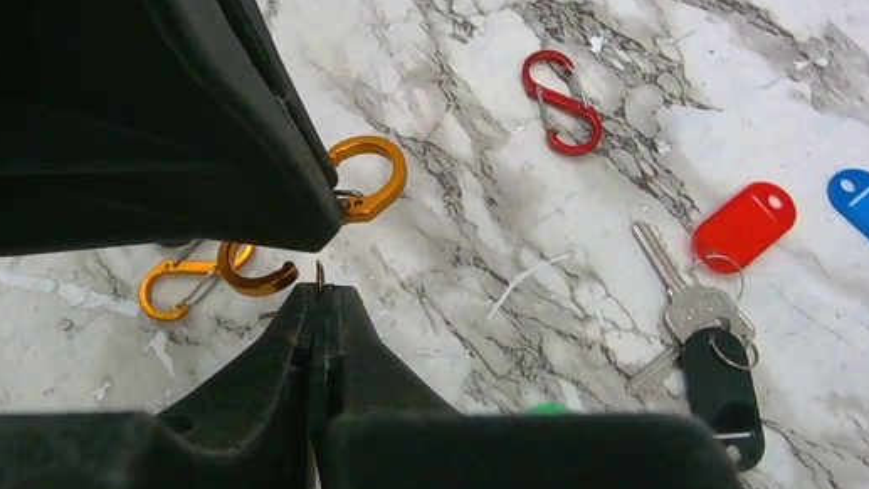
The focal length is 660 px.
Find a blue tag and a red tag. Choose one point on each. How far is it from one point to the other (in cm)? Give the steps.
Blue tag: at (856, 190), depth ~ 25.7 cm
Red tag: at (758, 215), depth ~ 25.3 cm
Offset across the image ~ 4.2 cm
Depth offset = 25.7 - 25.3 = 0.4 cm
Straight-line distance = sqrt(offset across the image**2 + depth offset**2) = sqrt(4.2**2 + 0.4**2) = 4.2 cm
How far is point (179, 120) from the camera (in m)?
0.11
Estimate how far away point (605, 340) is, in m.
0.24
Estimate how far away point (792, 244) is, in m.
0.25
